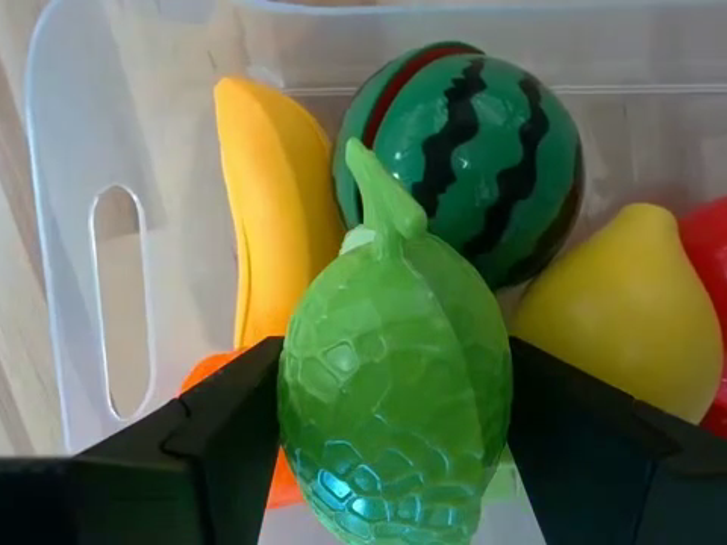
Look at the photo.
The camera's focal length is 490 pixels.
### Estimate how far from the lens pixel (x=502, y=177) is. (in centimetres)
10.6 centimetres from the camera.

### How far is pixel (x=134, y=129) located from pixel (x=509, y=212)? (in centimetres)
My estimate is 13.5 centimetres.

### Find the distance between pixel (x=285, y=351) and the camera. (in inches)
3.5 inches or so.

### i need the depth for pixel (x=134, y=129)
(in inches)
Estimated at 6.7 inches.

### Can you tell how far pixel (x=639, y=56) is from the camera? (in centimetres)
Approximately 15.0 centimetres.

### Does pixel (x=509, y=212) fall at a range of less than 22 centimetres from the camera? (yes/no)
yes

